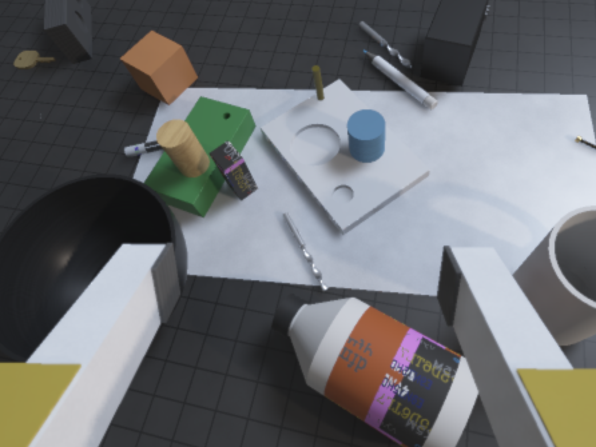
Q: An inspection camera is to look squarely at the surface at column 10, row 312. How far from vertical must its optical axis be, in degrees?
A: about 80°
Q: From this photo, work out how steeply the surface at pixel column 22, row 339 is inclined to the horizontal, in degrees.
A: about 80°
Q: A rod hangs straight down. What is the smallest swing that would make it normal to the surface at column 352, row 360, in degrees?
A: about 14°
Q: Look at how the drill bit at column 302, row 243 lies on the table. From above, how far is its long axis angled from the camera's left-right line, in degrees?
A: about 64°
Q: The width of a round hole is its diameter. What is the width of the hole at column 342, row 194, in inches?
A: about 0.8 inches
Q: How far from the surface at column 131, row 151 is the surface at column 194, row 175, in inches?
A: about 3.7 inches
